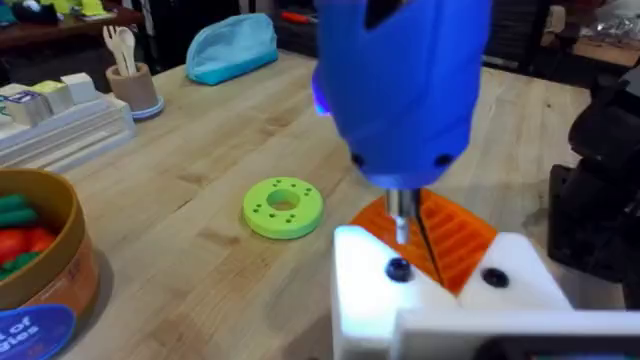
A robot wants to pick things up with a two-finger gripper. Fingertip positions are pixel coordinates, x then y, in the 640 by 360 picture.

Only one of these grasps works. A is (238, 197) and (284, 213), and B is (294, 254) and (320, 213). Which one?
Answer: A

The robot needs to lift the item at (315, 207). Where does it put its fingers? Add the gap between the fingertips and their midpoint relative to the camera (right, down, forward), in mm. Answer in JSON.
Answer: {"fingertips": [[255, 247], [288, 208]], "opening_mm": 68, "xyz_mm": [-48, 47, 392]}

